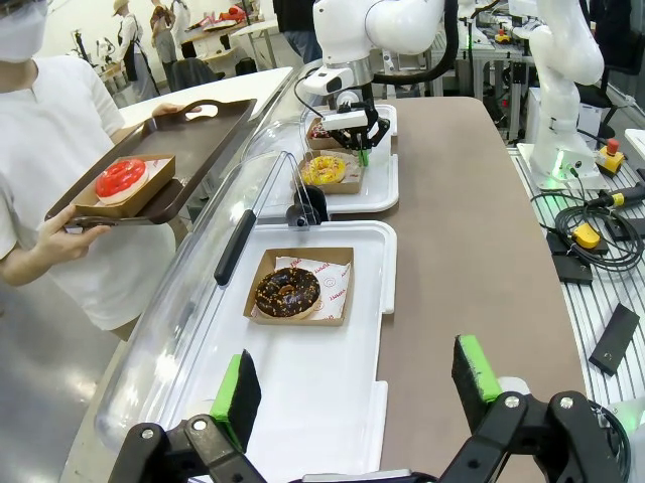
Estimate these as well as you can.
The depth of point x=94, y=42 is 12 ft.
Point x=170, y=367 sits 1 ft from the camera.
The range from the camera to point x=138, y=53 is 12 ft.
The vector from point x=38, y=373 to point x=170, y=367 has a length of 7 ft.
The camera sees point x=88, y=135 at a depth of 2 ft.
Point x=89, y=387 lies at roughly 5 ft from the camera.
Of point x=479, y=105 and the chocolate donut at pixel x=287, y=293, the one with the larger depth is point x=479, y=105.
